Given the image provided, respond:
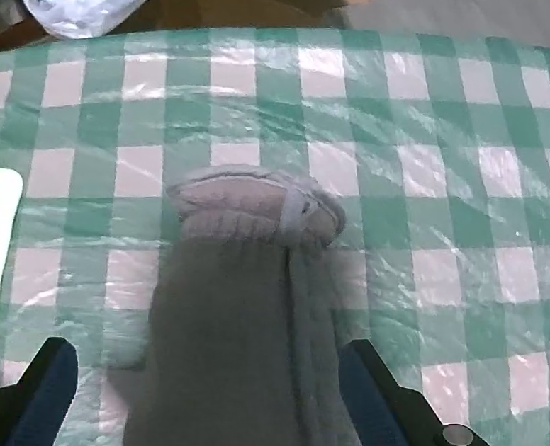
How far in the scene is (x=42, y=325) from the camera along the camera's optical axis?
0.218 m

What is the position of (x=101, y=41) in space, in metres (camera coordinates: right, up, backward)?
(-0.120, 0.133, -0.277)

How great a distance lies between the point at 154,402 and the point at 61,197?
0.472 feet

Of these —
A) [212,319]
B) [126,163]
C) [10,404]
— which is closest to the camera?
[10,404]

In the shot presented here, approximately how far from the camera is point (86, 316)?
0.225m

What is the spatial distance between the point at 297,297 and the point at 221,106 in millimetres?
141

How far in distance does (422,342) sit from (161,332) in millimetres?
144

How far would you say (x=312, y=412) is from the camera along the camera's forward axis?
0.189 metres

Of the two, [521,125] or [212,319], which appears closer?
[212,319]

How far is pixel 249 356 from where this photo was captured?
18.8cm

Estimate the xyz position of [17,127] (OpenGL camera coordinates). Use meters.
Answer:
(-0.175, 0.068, -0.258)

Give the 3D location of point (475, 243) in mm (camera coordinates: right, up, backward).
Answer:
(127, -12, -256)

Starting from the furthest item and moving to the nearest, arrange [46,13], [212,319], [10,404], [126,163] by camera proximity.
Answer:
[46,13] → [126,163] → [212,319] → [10,404]

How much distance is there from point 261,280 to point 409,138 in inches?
5.84

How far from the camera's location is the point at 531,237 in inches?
10.11

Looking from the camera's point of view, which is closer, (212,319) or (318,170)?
(212,319)

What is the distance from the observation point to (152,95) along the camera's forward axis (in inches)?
10.74

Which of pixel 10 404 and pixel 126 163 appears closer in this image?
pixel 10 404

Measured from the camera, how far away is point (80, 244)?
239 millimetres

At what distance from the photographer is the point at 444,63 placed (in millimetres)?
287

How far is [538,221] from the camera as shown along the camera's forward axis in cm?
26.0

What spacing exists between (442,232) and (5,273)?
26.8cm

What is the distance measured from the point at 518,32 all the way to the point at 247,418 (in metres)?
1.086
